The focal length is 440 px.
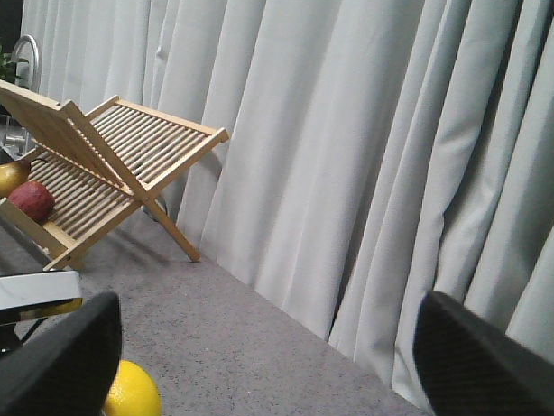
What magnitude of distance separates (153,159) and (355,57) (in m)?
0.44

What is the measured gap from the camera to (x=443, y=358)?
0.10 meters

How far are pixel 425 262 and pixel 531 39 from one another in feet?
0.92

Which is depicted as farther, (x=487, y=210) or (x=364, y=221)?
(x=364, y=221)

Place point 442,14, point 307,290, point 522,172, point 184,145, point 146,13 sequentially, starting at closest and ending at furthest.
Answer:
point 522,172 → point 442,14 → point 307,290 → point 184,145 → point 146,13

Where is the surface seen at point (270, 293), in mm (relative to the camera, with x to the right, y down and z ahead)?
(-12, 158, 815)

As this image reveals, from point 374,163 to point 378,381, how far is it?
0.32 metres

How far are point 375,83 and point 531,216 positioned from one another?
289 mm

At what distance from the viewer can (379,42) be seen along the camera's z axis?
2.125ft

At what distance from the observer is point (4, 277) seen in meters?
0.27

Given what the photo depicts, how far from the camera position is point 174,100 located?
103.1 cm

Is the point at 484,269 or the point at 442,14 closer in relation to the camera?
the point at 484,269

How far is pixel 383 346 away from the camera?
63.7 centimetres

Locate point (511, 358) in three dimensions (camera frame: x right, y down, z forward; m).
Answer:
(0.043, 0.028, 0.083)

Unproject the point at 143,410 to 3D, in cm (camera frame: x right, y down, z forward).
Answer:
(-10.8, 16.4, 36.3)

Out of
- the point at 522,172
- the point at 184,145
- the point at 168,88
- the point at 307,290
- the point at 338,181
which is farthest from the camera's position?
the point at 168,88

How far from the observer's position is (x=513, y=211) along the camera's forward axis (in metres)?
0.49

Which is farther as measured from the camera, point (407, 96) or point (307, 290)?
point (307, 290)

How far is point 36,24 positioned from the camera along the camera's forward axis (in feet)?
5.92

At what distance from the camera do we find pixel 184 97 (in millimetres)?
1024

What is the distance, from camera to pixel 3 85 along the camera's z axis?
2.575 feet

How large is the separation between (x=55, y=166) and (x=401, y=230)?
0.73 m

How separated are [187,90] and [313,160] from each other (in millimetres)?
419
